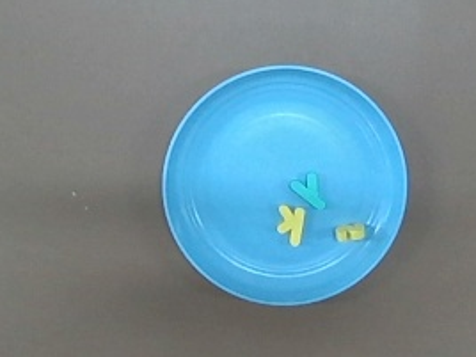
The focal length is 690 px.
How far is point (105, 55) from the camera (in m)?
0.568
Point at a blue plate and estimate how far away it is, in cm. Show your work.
Position in the image: (279, 125)
Opposite edges: (162, 185), (405, 185)
Size in pixels = 405 - 162 = 243 px
Physical size: about 19.7 cm
Depth = focal length * physical size / size in pixels = 690 * 19.7 / 243 = 55.9 cm
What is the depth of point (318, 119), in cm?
56.7
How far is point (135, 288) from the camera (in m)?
0.599
